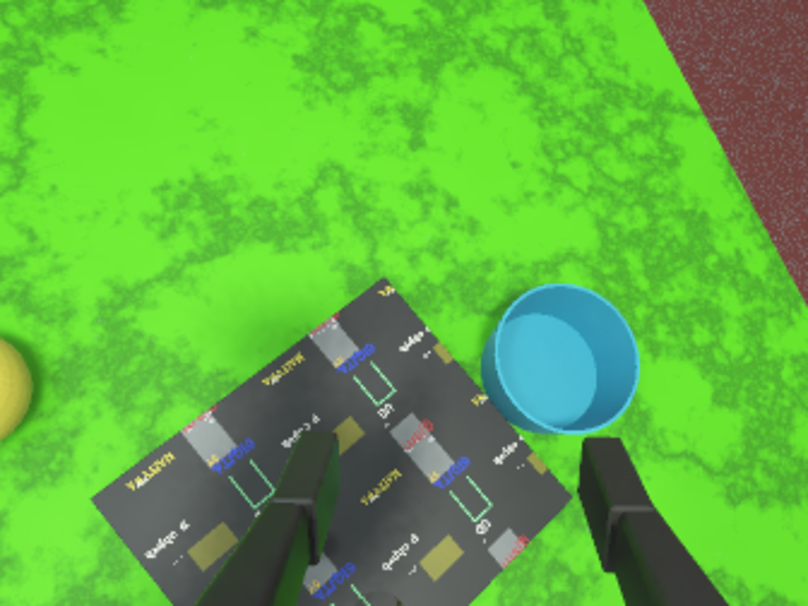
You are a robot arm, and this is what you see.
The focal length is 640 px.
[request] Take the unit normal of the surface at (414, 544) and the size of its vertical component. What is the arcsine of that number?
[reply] 90 deg
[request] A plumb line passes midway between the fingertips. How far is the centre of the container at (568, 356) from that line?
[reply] 147 mm
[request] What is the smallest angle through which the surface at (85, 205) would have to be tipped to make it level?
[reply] 0 deg
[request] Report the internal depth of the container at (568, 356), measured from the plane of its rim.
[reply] 46 mm
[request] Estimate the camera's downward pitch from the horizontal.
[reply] 71 deg
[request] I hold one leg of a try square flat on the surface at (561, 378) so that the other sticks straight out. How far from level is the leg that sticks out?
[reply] 90 deg
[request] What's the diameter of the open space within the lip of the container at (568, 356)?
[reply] 90 mm
